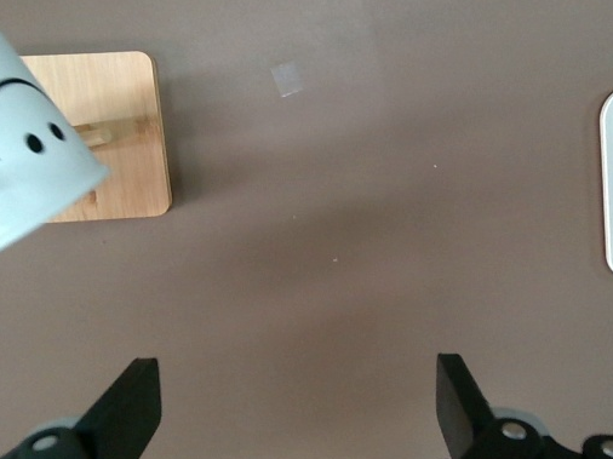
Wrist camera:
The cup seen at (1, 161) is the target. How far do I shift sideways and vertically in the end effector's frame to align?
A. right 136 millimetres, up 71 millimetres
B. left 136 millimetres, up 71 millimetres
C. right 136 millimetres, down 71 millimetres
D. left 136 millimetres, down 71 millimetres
B
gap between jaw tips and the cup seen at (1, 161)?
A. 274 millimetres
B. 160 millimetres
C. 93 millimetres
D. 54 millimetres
B
